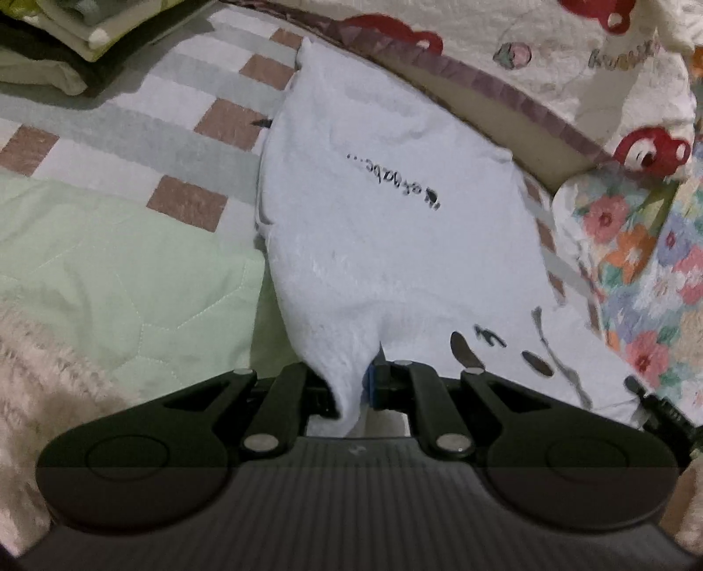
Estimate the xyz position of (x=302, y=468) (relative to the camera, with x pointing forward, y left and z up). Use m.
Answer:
(0.053, 0.010, -0.037)

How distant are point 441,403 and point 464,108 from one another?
697mm

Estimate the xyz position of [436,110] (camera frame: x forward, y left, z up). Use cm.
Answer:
(55.9, -15.8, 31.1)

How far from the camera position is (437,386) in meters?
0.087

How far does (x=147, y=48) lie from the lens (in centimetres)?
28.9

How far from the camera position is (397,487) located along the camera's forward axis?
4.8 centimetres

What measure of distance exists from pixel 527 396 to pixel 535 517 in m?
0.045

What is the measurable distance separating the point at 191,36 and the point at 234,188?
0.296m

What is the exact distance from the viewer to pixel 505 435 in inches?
2.32

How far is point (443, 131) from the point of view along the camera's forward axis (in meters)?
0.528

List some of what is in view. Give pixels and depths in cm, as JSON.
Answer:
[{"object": "white garment", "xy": [396, 246], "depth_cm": 34.7}]

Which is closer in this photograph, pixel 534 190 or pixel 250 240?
pixel 250 240

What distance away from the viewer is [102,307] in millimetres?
182

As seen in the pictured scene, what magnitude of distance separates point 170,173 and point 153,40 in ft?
0.725

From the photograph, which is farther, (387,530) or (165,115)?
(165,115)

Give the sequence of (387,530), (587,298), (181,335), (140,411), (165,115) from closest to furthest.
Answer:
1. (387,530)
2. (140,411)
3. (181,335)
4. (165,115)
5. (587,298)

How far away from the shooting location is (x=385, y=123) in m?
0.449

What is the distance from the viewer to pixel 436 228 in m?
0.402
